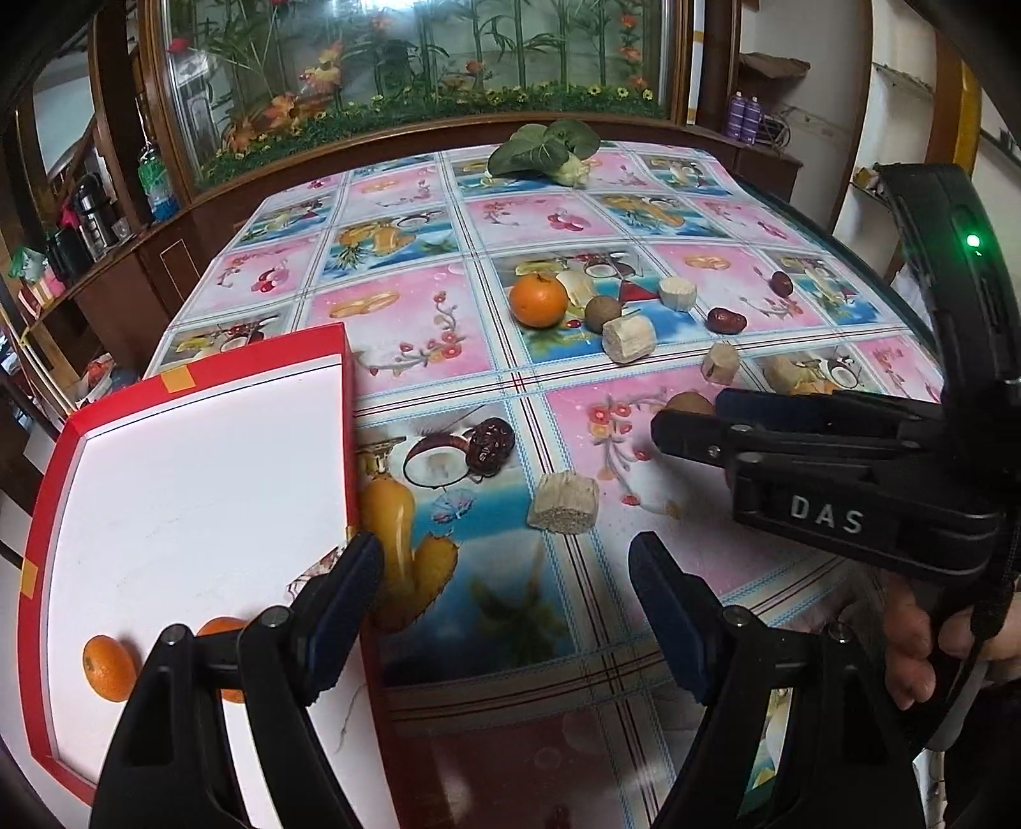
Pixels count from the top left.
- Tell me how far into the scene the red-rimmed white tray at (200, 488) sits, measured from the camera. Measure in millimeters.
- 160 mm
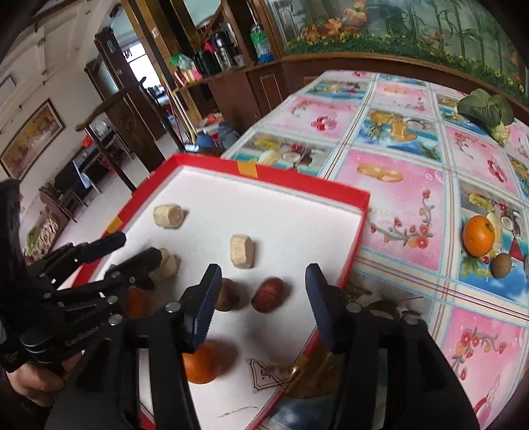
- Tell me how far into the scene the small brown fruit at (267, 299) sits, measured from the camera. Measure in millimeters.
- 126 mm
